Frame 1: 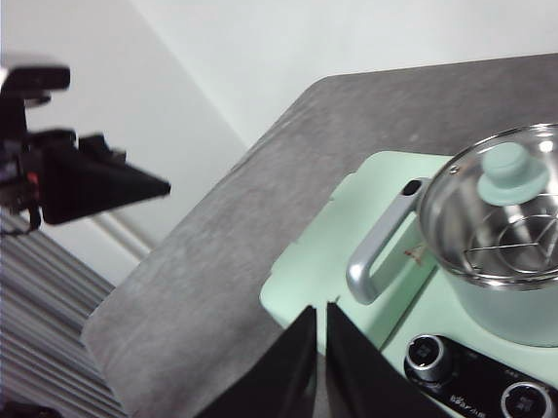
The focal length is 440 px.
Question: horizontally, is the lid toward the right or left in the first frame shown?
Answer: Right

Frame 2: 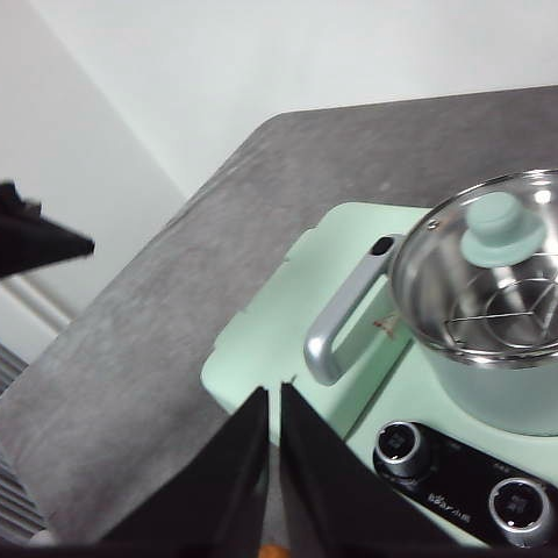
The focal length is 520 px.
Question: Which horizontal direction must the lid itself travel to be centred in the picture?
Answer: Left

